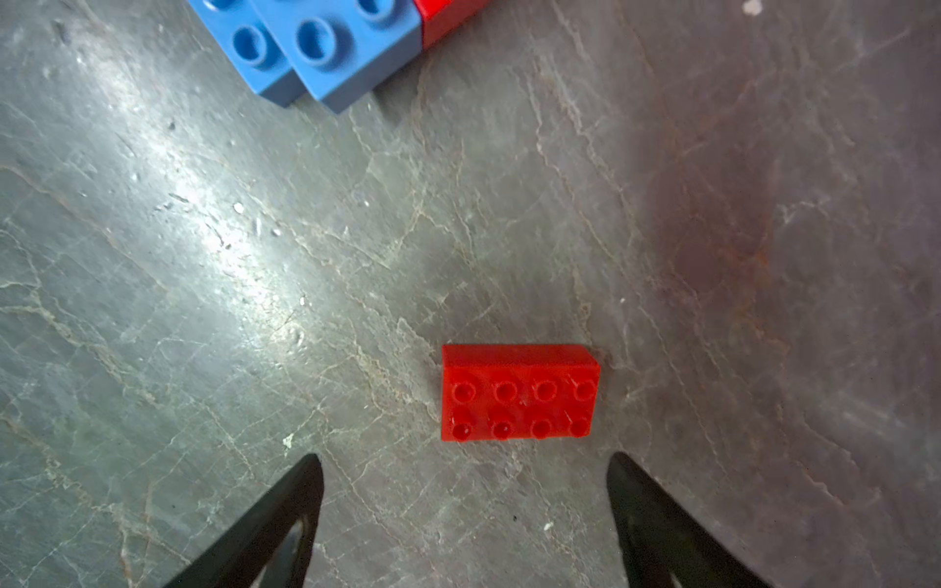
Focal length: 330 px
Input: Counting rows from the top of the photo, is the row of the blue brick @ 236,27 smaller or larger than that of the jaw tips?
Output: Smaller.
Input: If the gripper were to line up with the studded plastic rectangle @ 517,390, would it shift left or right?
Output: Right.
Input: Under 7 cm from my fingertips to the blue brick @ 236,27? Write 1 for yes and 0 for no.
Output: 0
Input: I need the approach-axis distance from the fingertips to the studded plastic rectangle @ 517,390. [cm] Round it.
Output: 4 cm.
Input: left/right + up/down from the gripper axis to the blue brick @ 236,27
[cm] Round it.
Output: 6 cm to the left, 11 cm up.
